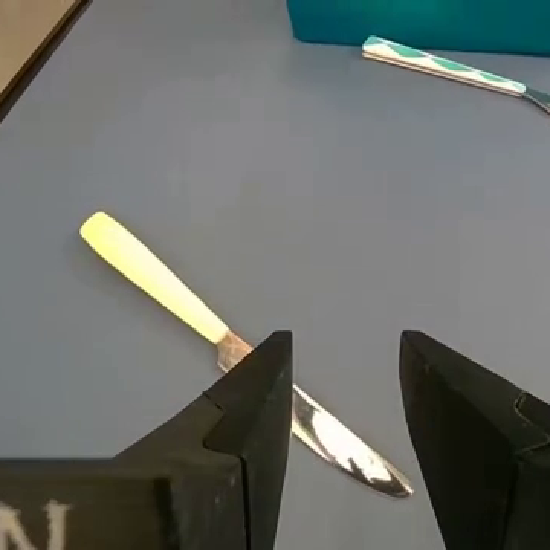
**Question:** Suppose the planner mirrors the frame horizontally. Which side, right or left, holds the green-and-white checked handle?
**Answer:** left

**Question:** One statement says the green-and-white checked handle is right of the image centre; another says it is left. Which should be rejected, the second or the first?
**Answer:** the second

